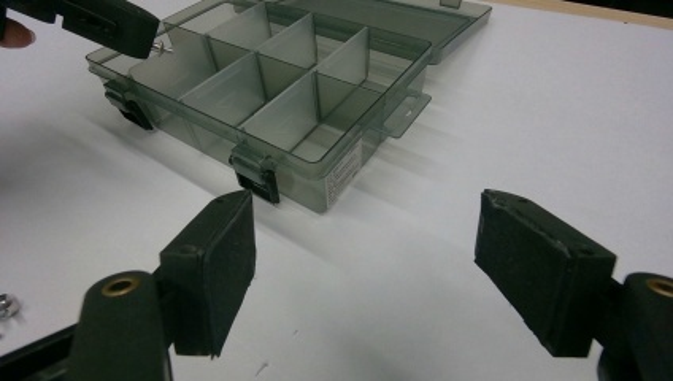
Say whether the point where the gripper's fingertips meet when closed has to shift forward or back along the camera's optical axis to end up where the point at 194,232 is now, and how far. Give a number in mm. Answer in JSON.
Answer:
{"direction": "back", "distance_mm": 40}

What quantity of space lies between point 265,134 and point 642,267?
7.73 inches

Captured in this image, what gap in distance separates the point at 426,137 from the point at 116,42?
0.187m

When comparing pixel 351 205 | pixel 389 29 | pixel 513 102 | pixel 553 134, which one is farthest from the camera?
pixel 389 29

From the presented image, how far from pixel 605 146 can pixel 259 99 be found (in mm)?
225

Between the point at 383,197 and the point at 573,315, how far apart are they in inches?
5.11

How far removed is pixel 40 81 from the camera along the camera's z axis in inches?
11.49

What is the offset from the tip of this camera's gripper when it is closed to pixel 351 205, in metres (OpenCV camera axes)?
(0.000, 0.002, 0.079)

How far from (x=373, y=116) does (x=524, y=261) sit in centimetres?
11.8

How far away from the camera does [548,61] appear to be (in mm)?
273

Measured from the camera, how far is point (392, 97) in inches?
7.54

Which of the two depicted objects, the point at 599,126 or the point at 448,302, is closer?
the point at 448,302

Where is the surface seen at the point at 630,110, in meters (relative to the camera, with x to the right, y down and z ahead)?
(0.199, -0.054, 0.231)

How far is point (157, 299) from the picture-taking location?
0.196ft

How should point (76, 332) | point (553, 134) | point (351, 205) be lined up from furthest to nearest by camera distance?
point (553, 134), point (351, 205), point (76, 332)

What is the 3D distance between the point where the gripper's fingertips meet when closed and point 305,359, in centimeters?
7.3

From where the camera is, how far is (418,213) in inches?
7.32

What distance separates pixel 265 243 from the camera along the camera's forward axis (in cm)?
17.8

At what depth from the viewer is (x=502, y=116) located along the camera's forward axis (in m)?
0.233

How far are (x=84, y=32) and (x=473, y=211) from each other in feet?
0.751

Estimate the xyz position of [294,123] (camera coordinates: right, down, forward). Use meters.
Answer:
(-0.025, -0.040, 0.210)

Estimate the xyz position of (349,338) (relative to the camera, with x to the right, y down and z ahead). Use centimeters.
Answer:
(0.6, 6.3, 14.6)

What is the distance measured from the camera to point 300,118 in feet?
0.701

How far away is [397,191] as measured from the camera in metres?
0.196

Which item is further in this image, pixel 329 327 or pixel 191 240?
pixel 329 327

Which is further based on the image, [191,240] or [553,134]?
[553,134]

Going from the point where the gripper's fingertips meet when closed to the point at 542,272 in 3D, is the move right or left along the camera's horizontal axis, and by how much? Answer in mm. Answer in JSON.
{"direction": "right", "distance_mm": 35}
